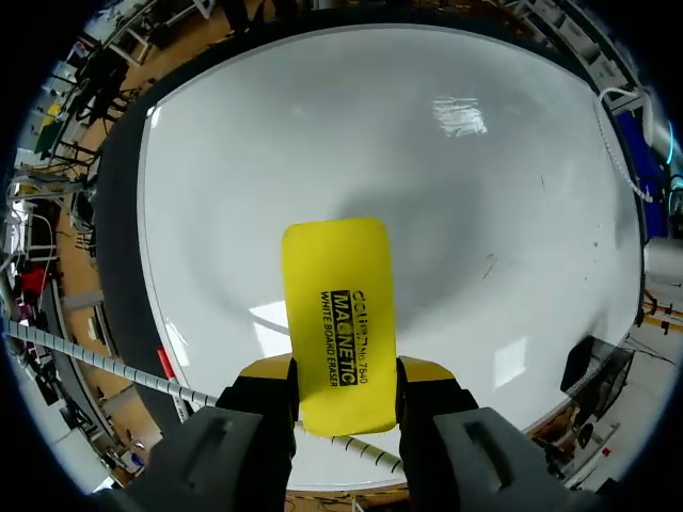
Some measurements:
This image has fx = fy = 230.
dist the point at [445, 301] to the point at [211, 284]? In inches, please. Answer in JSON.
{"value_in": 8.0}
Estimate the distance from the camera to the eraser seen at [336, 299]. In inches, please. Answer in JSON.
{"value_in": 3.8}
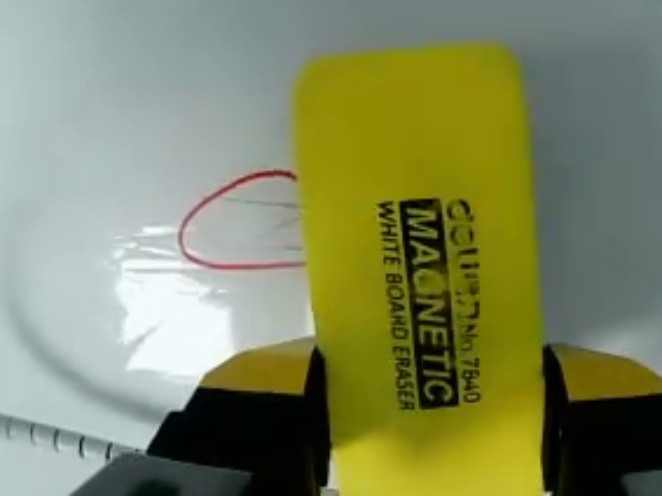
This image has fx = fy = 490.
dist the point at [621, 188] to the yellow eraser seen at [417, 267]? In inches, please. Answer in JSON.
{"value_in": 2.8}
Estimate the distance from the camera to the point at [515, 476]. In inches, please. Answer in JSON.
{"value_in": 3.9}
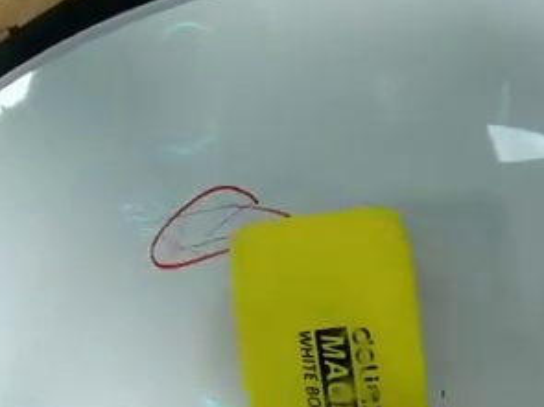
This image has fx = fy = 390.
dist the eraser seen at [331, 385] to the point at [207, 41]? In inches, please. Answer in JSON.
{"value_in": 6.6}
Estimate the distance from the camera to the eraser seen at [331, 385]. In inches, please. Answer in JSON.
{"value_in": 3.4}
